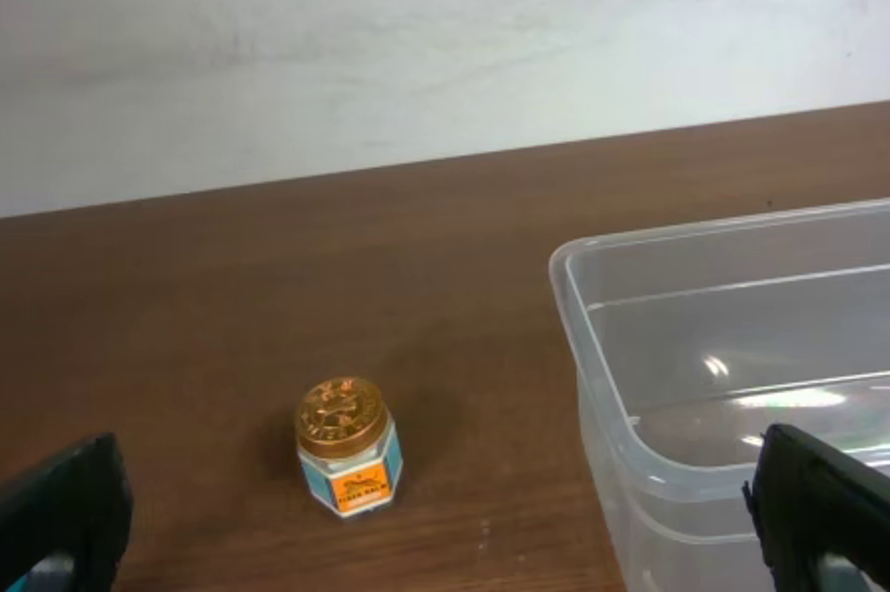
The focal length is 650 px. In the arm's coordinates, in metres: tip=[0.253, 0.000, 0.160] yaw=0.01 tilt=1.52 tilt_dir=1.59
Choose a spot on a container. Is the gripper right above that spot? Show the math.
Container: pixel (865, 321)
Where the gripper would land: below the image
Error right in the image: about 0.201 m
Error up in the image: about 0.201 m
Image right, in the arm's axes = (cos(yaw), sin(yaw)) = (cos(0.01), sin(0.01)) = (1.000, 0.010)
Image up, in the arm's axes = (-sin(yaw), cos(yaw)) = (-0.010, 1.000)
Move = error right * image right + error up * image up = 0.201 * (1.000, 0.010) + 0.201 * (-0.010, 1.000) = (0.199, 0.203) m
Goal = tip + move = (0.253, 0.000) + (0.199, 0.203) = (0.452, 0.203) m
Distance to move = sqrt(0.199^2 + 0.203^2) = 0.284 m
Lined up (within 0.02 m)? 0.284 >= 0.02, so no
